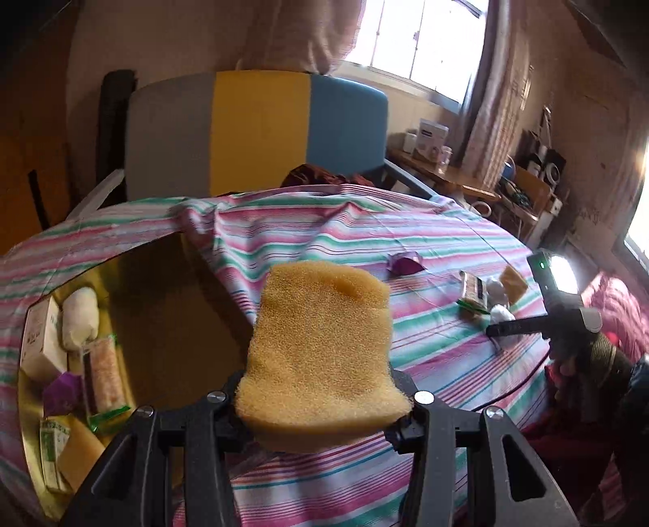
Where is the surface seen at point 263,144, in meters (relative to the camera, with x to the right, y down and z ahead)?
(-0.212, -0.533, 0.830)

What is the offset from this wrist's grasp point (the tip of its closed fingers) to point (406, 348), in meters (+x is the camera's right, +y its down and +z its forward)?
(0.105, 0.042, 0.146)

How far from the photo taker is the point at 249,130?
78.7 centimetres

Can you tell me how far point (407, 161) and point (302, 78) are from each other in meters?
0.66

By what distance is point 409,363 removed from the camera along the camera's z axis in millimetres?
261

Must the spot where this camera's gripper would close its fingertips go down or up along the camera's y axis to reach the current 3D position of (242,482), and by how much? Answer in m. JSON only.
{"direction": "down", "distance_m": 0.122}

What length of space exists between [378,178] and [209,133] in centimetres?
74.7

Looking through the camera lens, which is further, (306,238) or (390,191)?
(390,191)

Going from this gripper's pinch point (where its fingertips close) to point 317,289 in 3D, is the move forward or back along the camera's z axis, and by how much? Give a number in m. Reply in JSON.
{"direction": "back", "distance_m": 0.030}

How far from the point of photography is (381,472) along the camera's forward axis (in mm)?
164

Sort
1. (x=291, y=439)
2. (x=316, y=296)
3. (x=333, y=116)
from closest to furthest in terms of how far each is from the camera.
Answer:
(x=291, y=439) < (x=316, y=296) < (x=333, y=116)

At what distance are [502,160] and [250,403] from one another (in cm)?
201.7

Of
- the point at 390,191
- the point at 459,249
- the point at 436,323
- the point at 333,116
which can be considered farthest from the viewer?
the point at 333,116

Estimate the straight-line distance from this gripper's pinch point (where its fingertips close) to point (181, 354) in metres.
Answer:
0.18

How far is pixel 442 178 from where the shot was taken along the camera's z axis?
0.94m

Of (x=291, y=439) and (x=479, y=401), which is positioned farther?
(x=479, y=401)

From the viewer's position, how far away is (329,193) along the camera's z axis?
1.740 ft

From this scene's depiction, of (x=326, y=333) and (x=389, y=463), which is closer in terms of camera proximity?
(x=326, y=333)

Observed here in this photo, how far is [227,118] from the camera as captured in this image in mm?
737

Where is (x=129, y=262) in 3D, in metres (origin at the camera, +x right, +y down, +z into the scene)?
(-0.248, -0.029, 0.257)

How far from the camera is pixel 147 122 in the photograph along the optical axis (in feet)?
2.08

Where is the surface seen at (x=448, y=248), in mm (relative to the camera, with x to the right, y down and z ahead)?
(285, -77, 489)

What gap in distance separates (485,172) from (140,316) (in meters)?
1.86

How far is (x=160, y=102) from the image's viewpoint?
2.015 feet

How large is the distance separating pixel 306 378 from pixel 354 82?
1181 millimetres

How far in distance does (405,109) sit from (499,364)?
1467 millimetres

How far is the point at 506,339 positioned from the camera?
0.28 m
